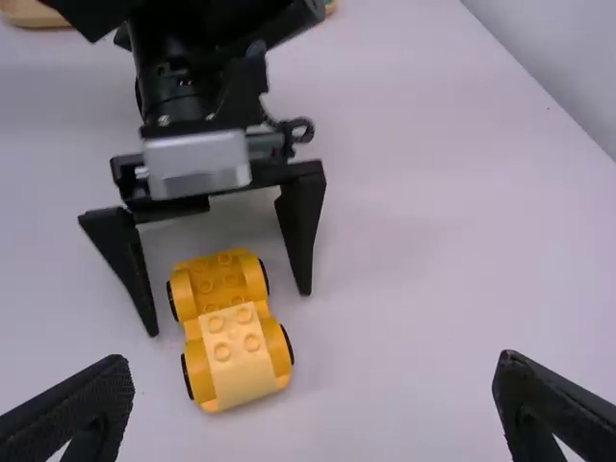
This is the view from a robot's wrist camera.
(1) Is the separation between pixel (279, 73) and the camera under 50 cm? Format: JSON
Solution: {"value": true}
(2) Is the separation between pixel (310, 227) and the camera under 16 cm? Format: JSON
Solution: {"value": false}
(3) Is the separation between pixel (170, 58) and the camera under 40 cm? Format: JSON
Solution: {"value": true}
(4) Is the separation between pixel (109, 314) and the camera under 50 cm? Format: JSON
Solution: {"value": true}
